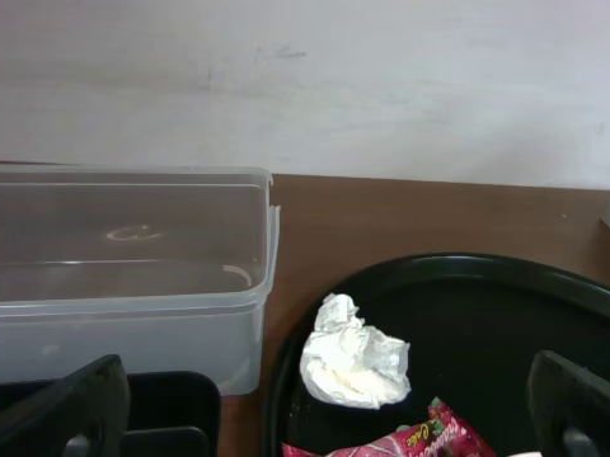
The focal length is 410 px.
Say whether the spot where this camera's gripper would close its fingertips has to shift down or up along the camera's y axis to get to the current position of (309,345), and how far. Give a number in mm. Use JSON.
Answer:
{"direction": "down", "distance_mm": 48}

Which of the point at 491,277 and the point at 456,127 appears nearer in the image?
the point at 491,277

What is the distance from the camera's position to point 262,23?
0.533 m

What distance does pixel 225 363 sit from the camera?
25.9cm

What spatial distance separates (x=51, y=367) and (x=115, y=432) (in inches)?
7.44

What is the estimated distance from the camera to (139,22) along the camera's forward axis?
0.539 m

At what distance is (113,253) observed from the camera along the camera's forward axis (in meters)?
0.410

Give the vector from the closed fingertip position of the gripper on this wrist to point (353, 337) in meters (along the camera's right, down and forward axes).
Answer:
(0.029, 0.042, 0.193)

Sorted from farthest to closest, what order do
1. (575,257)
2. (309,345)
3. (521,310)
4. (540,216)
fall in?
1. (540,216)
2. (575,257)
3. (521,310)
4. (309,345)

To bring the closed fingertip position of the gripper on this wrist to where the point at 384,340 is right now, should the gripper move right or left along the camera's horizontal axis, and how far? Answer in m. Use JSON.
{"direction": "right", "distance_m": 0.052}

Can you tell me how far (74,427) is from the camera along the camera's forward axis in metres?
0.079

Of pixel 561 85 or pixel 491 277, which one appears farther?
pixel 561 85

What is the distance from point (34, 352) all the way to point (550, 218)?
1.872 ft

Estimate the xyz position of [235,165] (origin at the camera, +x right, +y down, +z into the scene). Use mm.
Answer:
(-103, -95, 632)

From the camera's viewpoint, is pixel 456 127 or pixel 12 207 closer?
pixel 12 207

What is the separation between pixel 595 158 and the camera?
599mm

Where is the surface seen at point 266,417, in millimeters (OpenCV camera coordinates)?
(-24, 118, 260)

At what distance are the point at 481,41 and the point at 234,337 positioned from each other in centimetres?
50.3

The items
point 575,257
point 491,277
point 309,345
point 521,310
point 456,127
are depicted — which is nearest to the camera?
point 309,345

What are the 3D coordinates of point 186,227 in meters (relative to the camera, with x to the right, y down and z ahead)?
(-0.112, -0.001, 0.402)

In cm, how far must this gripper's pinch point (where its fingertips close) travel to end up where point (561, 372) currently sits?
4.9

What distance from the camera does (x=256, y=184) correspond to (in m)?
0.377

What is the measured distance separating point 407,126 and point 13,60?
1.770 feet

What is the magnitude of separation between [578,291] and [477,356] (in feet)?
0.493

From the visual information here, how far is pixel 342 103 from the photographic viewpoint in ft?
1.898

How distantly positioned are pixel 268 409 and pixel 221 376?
3.7cm

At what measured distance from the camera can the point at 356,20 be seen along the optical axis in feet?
1.723
